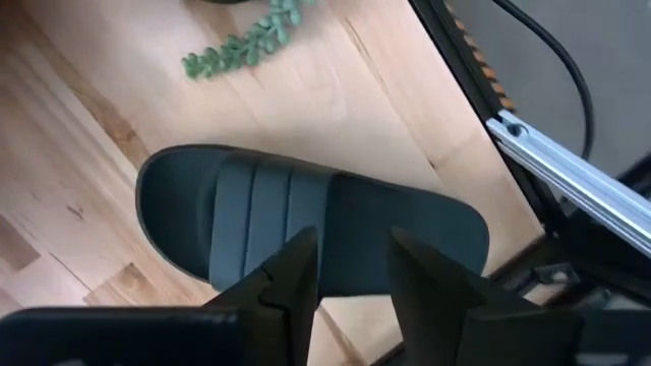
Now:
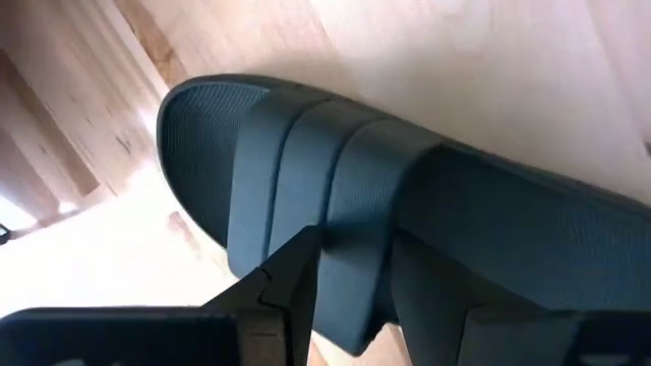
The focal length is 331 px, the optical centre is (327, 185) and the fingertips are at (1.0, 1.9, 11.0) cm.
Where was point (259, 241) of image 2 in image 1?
[237, 262]
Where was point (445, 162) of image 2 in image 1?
[340, 184]
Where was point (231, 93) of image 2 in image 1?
[197, 156]
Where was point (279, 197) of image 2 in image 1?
[252, 226]
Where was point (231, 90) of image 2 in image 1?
[197, 155]
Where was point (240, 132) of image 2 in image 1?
[215, 183]
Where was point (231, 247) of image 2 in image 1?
[214, 269]
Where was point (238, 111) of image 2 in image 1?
[203, 169]
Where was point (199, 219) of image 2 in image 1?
[172, 256]
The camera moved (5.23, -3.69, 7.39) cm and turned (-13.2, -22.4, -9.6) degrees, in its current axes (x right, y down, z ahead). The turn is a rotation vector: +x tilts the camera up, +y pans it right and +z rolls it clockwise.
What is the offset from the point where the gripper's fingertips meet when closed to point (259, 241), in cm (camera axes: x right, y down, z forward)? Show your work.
Same point in image 1: (237, 262)
Lens distortion: small
Without the rotation = (237, 262) rotated by (13.2, 22.4, 9.6) degrees = (365, 178)
Parallax in x = 365 - 259 = 106 px
Pixels from centre = 365 - 327 = 38 px
Depth = (focal length · move right - pixels from centre · move ahead) / parallax = (331 · 5.23 - 38 · 7.39) / 106 = (1731.13 - 280.82) / 106 = 1450.31 / 106 = 13.7 cm
Right of the camera = (x - centre x) · depth / focal length = (259 - 327) · 13.7 / 331 = -2.8 cm
Down from the camera = (y - centre y) · depth / focal length = (241 - 185) · 13.7 / 331 = 2.3 cm
From the fingertips = (right, down, depth) - fingertips = (-2.8, 2.3, 13.7) - (1.0, 1.9, 11.0) = (-3.8, 0.4, 2.7) cm
Between the fingers? no
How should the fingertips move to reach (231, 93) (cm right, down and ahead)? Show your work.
Same point in image 1: (197, 156)
Lens distortion: small
Without the rotation = (197, 156) rotated by (13.2, 22.4, 9.6) degrees = (342, 70)
Parallax in x = 342 - 231 = 111 px
Pixels from centre = 342 - 327 = 15 px
Depth = (focal length · move right - pixels from centre · move ahead) / parallax = (331 · 5.23 - 15 · 7.39) / 111 = (1731.13 - 110.85) / 111 = 1620.28 / 111 = 14.6 cm
Right of the camera = (x - centre x) · depth / focal length = (231 - 327) · 14.6 / 331 = -4.2 cm
Down from the camera = (y - centre y) · depth / focal length = (93 - 185) · 14.6 / 331 = -4.1 cm
From the fingertips = (right, down, depth) - fingertips = (-4.2, -4.1, 14.6) - (1.0, 1.9, 11.0) = (-5.2, -6.0, 3.6) cm
Between the fingers? no
